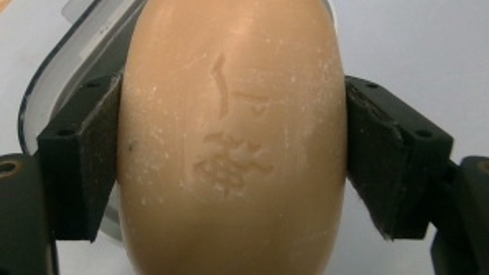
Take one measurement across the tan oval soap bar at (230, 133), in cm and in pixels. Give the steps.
Actual size: about 5.4 cm
Edge pixels: (119, 133), (344, 133)
Size in pixels = 344 - 119 = 225 px
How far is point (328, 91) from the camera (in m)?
0.084
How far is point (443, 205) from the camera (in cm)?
7.1
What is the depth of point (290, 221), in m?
0.076
